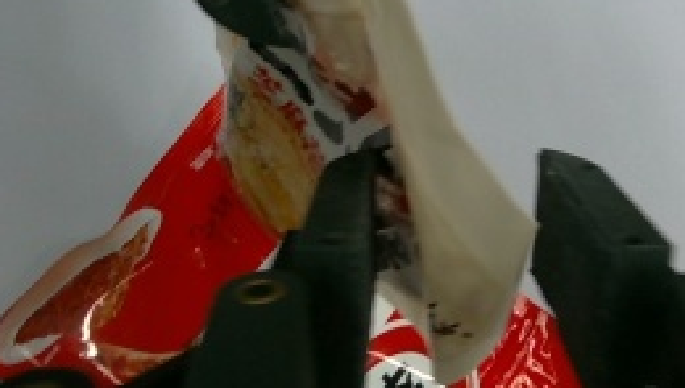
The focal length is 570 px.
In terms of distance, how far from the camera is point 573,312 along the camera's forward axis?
8.3 cm

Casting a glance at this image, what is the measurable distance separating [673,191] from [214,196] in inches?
9.24

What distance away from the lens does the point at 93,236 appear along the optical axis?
25.5 cm

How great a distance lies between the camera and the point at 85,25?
27.5 cm

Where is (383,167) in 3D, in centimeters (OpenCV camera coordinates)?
(0.8, -0.5, 10.7)

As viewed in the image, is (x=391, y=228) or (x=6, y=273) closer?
(x=391, y=228)

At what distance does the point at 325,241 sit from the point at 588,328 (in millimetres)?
38

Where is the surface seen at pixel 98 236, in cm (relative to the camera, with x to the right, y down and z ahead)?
(-10.1, 1.7, 25.5)

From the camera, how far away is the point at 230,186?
0.811 feet

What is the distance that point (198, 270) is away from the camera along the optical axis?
0.782 feet

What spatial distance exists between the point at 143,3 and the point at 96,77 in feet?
0.140

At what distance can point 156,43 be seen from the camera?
277 mm

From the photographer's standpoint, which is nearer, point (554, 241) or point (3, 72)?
point (554, 241)

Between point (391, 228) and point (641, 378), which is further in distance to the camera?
point (391, 228)

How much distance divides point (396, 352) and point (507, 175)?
0.103 m

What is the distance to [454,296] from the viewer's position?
0.347 ft

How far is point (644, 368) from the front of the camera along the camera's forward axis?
75 millimetres
